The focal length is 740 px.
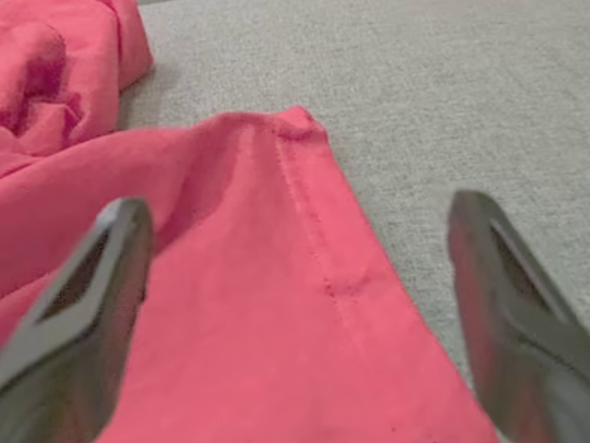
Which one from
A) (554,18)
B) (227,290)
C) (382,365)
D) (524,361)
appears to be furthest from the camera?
(554,18)

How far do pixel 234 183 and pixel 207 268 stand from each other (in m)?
0.031

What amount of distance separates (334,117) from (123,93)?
0.089m

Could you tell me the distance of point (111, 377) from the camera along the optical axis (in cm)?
9.0

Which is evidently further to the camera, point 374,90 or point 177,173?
point 374,90

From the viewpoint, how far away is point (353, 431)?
160mm

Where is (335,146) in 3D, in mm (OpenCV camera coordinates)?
(14, -26, 250)

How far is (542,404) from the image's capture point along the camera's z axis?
7.7cm

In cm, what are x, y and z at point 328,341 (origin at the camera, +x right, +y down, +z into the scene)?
(0.8, 2.8, 17.9)

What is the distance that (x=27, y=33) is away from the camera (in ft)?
0.813

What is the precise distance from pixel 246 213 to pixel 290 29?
150 millimetres

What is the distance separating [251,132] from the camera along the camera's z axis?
0.228 metres

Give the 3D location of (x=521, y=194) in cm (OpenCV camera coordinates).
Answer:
(6.8, -0.8, 22.3)

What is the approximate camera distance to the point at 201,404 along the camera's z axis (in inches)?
6.64

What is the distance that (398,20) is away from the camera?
0.329 m

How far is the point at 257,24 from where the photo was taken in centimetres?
33.9

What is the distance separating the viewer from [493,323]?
3.43 inches

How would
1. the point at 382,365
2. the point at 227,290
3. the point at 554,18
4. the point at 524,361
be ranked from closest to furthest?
1. the point at 524,361
2. the point at 382,365
3. the point at 227,290
4. the point at 554,18

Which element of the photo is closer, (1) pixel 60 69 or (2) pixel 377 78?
(1) pixel 60 69

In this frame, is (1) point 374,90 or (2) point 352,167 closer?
(2) point 352,167

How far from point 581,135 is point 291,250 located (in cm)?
10.9

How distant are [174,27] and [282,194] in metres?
0.166

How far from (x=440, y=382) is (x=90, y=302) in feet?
0.329
